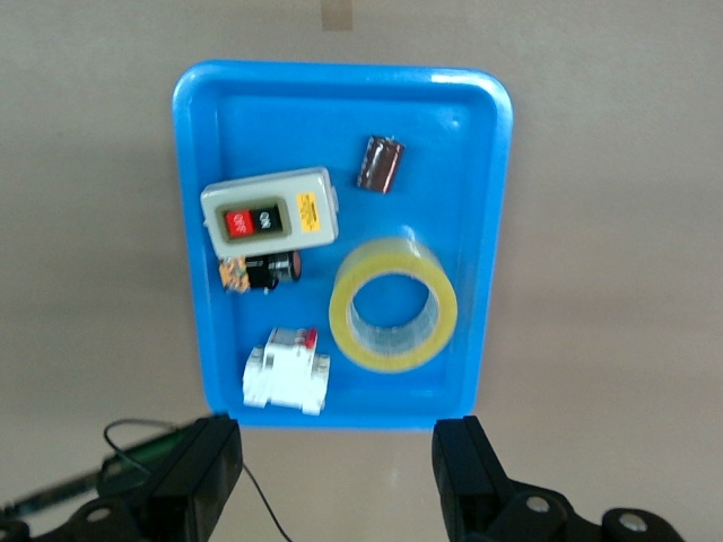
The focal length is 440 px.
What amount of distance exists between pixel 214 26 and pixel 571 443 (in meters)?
0.535

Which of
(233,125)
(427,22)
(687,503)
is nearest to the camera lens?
(427,22)

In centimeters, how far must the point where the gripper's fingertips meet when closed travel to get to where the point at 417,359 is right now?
23.3

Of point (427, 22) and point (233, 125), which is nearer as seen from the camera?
point (427, 22)

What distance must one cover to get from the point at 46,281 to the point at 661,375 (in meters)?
0.621

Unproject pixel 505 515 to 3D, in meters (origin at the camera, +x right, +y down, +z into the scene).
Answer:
(0.032, 0.054, 0.098)

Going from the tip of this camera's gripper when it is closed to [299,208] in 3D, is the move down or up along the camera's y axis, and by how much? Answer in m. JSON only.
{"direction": "up", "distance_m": 0.114}

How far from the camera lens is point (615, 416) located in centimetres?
47.1

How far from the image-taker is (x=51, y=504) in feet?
1.237

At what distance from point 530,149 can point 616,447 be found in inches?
13.84

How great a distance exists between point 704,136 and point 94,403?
63.6 centimetres

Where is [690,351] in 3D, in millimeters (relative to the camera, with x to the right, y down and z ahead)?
(333, 78, 444)

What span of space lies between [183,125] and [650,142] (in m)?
0.385

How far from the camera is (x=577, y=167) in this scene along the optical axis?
0.378 m

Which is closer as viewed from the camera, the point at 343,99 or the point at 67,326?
the point at 343,99

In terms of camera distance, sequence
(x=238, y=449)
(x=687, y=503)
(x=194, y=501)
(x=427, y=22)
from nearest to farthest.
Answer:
1. (x=194, y=501)
2. (x=238, y=449)
3. (x=427, y=22)
4. (x=687, y=503)

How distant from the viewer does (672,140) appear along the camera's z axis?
0.370 metres

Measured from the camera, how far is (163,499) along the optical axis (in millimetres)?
116

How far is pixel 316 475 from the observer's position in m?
0.498

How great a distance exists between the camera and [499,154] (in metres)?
0.348

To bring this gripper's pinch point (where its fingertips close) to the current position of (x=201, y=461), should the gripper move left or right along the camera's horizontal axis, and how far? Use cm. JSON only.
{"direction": "left", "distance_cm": 3.9}

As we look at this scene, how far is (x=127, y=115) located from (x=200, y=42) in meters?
0.087

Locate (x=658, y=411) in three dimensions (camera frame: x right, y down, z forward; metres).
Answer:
(0.317, 0.147, 0.470)

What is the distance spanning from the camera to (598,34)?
34.1cm

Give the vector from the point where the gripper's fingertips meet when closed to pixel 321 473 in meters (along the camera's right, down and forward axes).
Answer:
(-0.039, 0.163, 0.333)

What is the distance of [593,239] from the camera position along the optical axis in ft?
1.315

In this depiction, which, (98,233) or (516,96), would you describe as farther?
(98,233)
